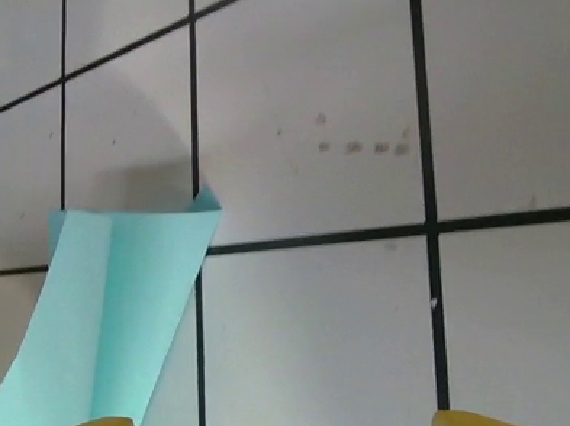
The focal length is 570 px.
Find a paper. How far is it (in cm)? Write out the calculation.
Position in the image: (89, 361)
Opposite edges: (35, 309), (164, 360)
Size in the image = sqrt((164 - 35)^2 + (360 - 309)^2) = 139 px
Physical size ≈ 6.0 cm
Depth = focal length * physical size / size in the image = 570 * 6.0 / 139 = 24.6 cm
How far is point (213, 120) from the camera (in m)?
0.232
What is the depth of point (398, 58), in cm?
18.1
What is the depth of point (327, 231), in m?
0.194
